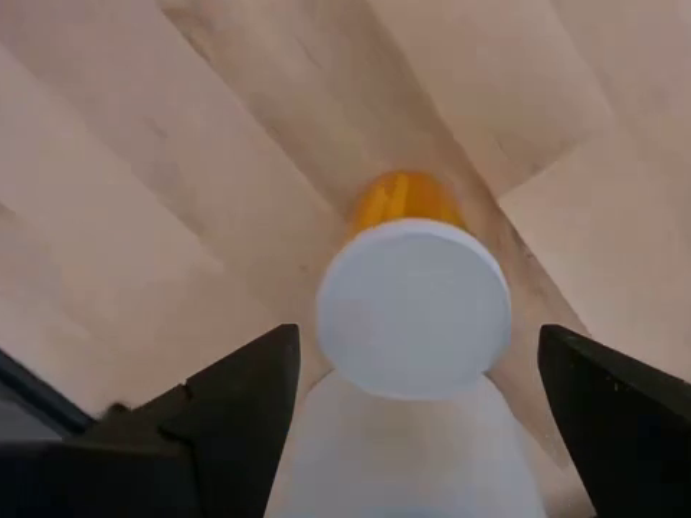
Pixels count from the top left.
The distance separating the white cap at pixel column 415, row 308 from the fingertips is 1.9 centimetres.
